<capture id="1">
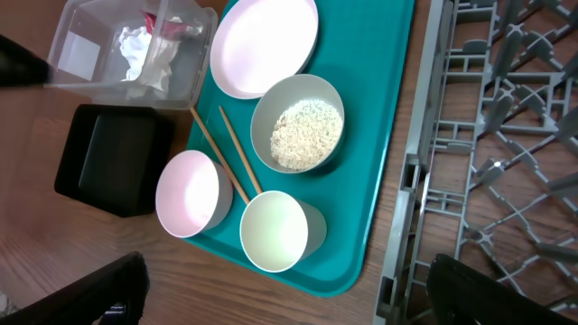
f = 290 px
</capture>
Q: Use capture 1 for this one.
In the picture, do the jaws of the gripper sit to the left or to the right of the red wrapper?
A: right
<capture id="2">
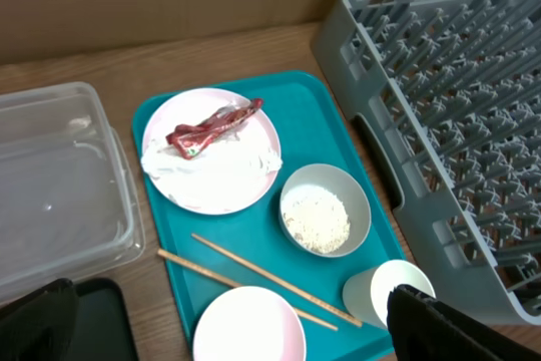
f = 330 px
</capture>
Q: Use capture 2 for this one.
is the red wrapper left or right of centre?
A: left
